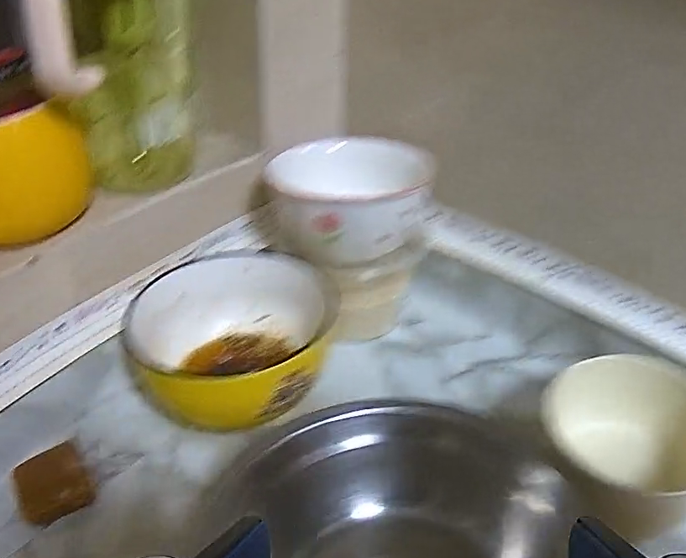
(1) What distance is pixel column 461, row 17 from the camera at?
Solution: 40.1 cm
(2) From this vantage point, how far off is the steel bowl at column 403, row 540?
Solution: 31.8 cm
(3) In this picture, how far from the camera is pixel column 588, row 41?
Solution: 34.8 cm
